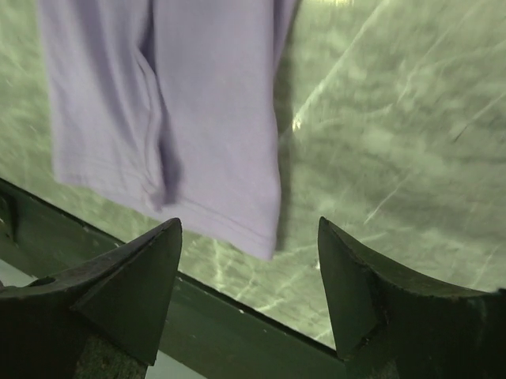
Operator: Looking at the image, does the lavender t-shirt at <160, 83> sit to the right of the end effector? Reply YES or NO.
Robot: NO
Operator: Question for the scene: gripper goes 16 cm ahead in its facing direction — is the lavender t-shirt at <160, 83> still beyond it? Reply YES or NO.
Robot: NO
